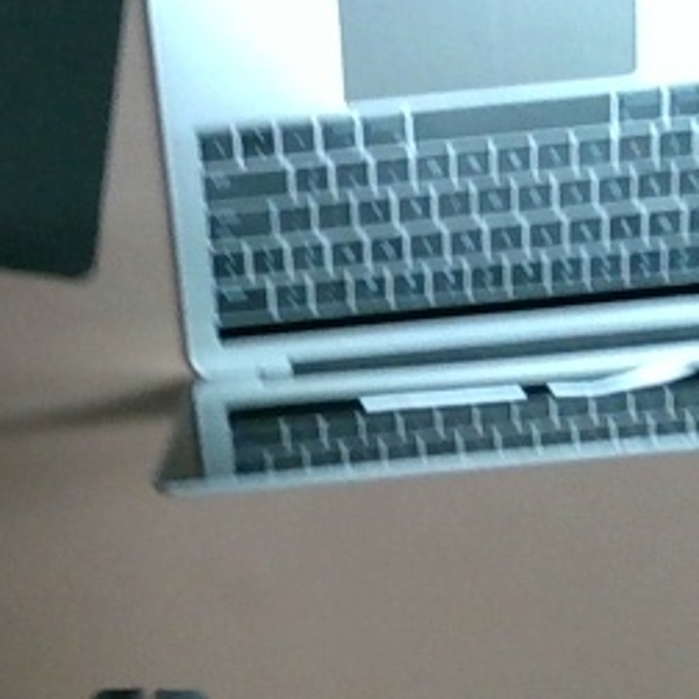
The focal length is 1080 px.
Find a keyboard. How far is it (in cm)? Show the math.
Location: (628, 195)
Opposite edges: (491, 105), (510, 310)
Size in pixels = √((510 - 491)² + (310 - 105)²) = 206 px
Physical size ≈ 9.7 cm
Distance from the camera = focal length · physical size / size in pixels = 1080 · 9.7 / 206 = 50.9 cm
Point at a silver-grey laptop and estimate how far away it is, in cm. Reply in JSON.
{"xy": [492, 134], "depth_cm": 49.7}
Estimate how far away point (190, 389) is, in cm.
53.7
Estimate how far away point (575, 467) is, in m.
0.548
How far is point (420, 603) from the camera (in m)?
0.568
